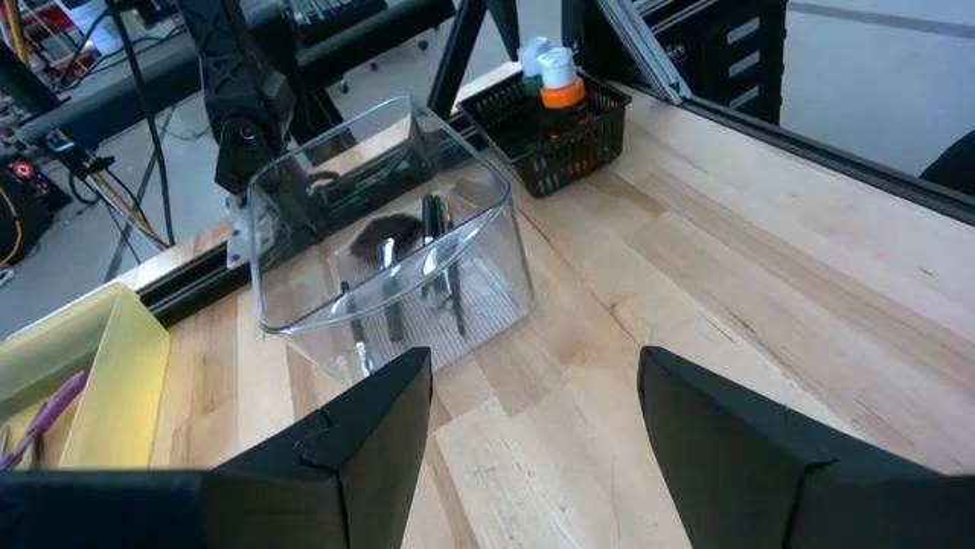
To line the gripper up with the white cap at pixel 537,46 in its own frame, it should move 2.5 centimetres to the right and 9.6 centimetres up.
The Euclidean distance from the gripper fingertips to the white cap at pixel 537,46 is 34.8 centimetres.
